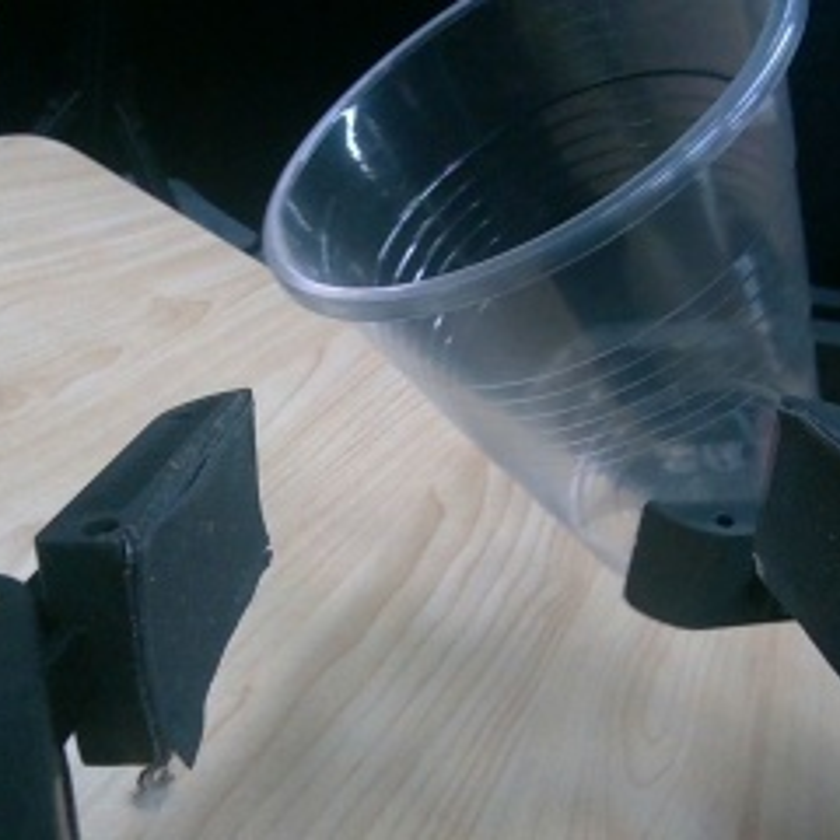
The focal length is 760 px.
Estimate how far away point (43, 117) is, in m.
1.292
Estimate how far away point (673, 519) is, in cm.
11.7
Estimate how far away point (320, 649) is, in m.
0.267
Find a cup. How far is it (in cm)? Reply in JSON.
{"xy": [530, 211], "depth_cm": 13.3}
